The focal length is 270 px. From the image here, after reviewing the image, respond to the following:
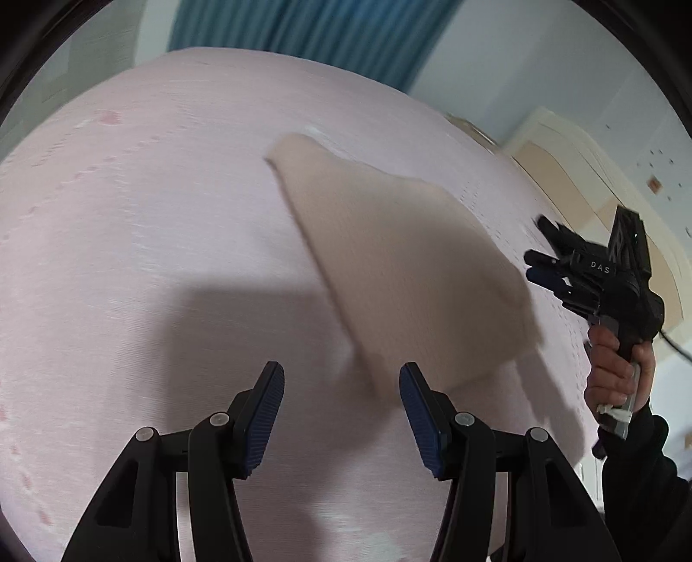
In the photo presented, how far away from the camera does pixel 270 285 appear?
0.196 metres

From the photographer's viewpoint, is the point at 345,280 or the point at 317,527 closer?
the point at 317,527

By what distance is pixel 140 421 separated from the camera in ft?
0.366

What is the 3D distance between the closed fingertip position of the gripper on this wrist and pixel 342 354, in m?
0.056

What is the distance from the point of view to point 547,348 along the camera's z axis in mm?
308

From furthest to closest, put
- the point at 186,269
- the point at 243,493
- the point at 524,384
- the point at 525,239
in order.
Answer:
the point at 525,239, the point at 524,384, the point at 186,269, the point at 243,493

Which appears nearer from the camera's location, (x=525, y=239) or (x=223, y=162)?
(x=223, y=162)

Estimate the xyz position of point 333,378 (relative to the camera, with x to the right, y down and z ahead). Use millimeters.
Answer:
(-6, 52, 175)

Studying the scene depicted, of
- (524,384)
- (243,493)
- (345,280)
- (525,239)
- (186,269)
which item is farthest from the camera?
(525,239)

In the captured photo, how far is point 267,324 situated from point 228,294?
0.036 meters

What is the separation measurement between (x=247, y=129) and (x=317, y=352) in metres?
0.340

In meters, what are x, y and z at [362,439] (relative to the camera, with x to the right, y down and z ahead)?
(0.014, 0.090, 0.158)

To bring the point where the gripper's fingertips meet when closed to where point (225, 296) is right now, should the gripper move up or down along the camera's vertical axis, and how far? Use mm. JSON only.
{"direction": "up", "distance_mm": 37}

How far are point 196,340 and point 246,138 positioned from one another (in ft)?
0.960

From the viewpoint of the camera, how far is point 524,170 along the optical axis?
1.321 meters

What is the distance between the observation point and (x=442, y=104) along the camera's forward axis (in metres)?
1.655

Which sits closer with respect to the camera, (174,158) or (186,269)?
(186,269)

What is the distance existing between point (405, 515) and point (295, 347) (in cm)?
14.3

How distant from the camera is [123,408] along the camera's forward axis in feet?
0.360

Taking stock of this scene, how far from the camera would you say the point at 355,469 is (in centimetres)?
14.4

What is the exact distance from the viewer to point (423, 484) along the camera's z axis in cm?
15.0

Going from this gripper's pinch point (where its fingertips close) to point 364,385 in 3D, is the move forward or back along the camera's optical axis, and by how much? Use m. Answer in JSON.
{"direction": "forward", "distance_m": 0.049}

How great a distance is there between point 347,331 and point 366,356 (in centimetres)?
2.4

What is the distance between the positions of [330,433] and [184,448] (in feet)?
0.348

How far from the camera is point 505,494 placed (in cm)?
16.0

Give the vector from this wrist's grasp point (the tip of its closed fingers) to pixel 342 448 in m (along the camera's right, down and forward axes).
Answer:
(0.001, 0.058, 0.019)

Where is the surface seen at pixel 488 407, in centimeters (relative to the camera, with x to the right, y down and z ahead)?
(13.7, 10.1, 20.9)
